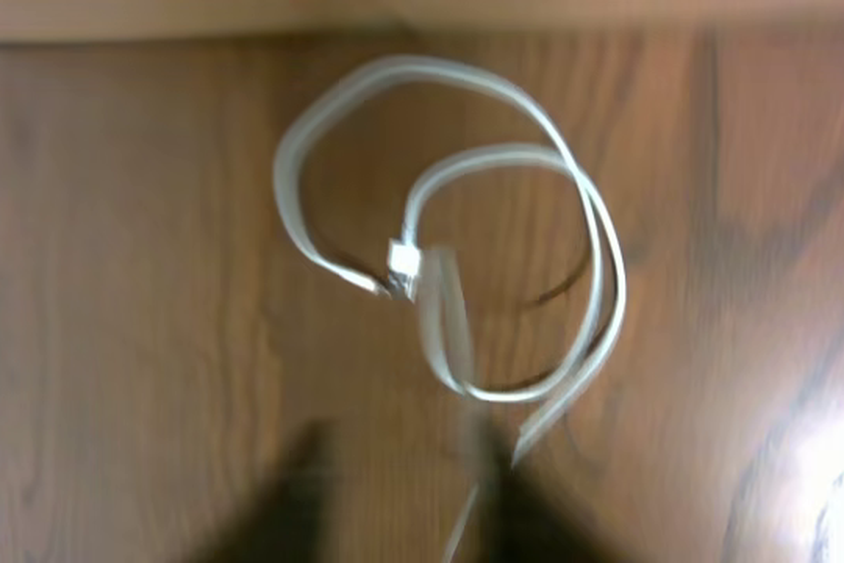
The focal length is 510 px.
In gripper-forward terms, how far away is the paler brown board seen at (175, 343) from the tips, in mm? 220 mm
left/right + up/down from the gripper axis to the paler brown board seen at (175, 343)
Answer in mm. left 142 mm, then down 110 mm
